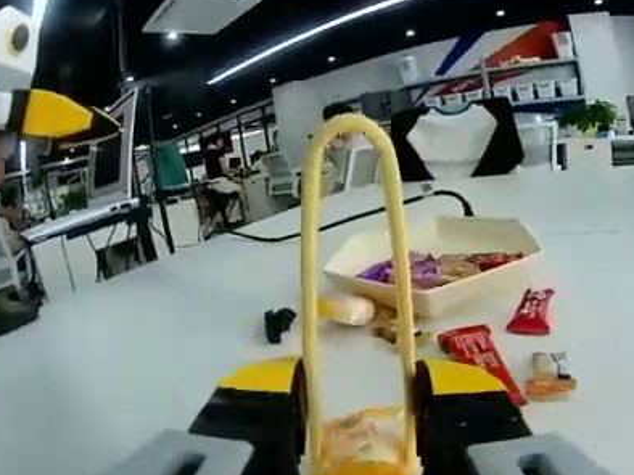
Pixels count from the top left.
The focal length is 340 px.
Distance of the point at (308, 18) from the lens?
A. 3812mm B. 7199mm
A
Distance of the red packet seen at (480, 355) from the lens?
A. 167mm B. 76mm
A
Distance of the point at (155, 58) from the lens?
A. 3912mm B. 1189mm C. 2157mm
A
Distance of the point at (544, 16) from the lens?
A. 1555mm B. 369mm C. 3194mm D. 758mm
C
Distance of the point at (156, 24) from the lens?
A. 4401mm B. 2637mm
B
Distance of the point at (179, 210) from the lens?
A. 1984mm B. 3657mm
A
